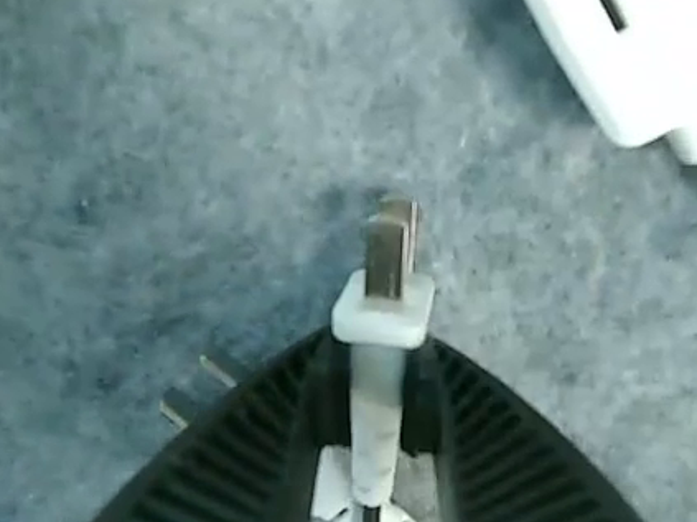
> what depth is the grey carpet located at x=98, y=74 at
0.138 m
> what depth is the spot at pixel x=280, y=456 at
0.098 m
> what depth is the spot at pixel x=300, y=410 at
0.106 m
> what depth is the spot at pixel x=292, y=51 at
0.127 m
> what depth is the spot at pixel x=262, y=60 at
0.129 m
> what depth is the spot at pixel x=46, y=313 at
0.157 m
